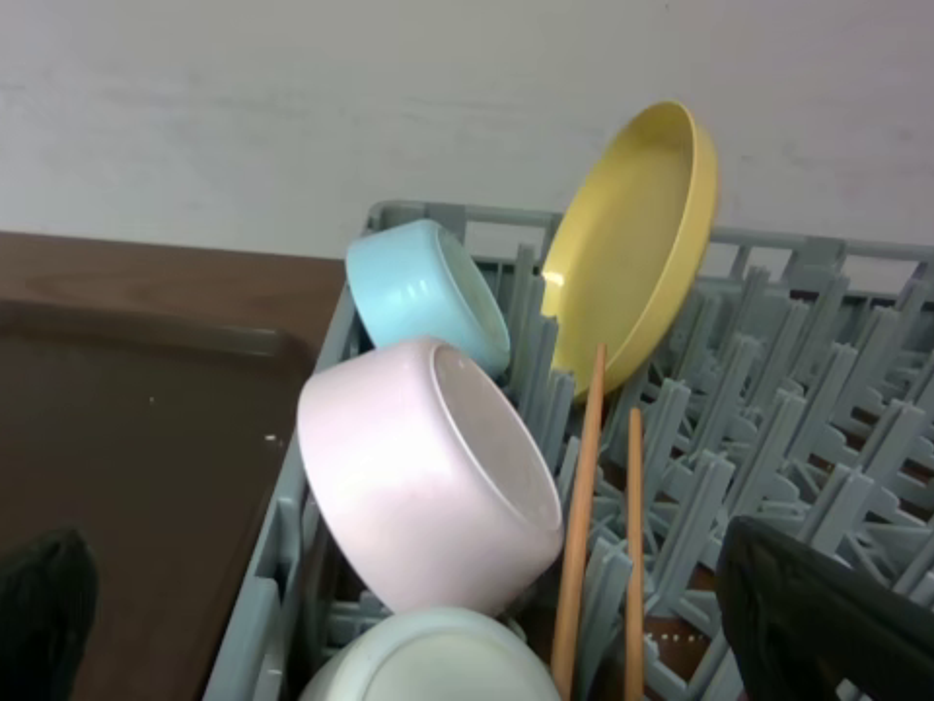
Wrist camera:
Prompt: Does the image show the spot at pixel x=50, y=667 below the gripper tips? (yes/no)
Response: Yes

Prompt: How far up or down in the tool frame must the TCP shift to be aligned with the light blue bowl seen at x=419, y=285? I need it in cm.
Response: Down: 3.4 centimeters

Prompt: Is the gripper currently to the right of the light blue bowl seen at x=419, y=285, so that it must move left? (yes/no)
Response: No

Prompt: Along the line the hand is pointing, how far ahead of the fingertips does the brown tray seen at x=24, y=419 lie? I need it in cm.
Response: Approx. 25.3 centimeters

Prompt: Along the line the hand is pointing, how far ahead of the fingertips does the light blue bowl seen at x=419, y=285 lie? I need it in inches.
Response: Approx. 9.2 inches

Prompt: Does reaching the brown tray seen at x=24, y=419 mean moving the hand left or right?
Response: Left

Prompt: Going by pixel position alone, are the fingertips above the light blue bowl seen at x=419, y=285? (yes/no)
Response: No

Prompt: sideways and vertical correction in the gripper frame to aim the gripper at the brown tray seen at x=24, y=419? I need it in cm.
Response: Left: 22.4 centimeters, then down: 12.5 centimeters

